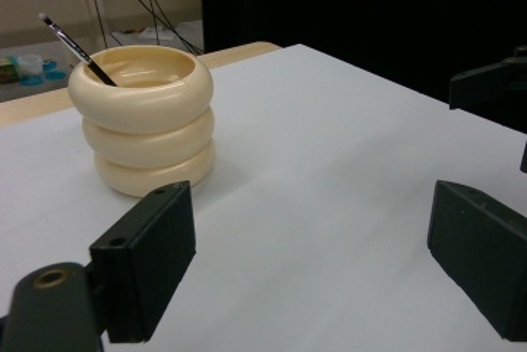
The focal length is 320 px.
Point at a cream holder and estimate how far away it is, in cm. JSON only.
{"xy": [148, 116], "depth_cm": 21.3}
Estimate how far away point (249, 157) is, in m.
0.329
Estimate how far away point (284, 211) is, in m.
0.277
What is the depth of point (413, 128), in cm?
41.3
